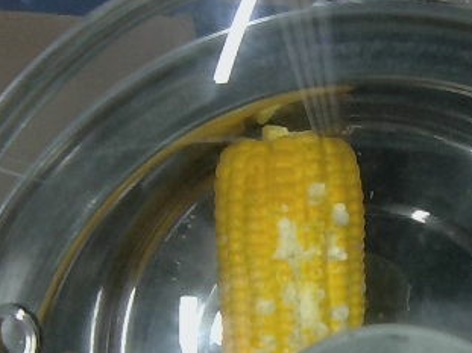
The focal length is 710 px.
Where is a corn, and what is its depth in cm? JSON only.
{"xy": [287, 188], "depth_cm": 22.2}
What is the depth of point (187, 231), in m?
0.260
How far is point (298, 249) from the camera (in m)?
0.223
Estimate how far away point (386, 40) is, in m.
0.192
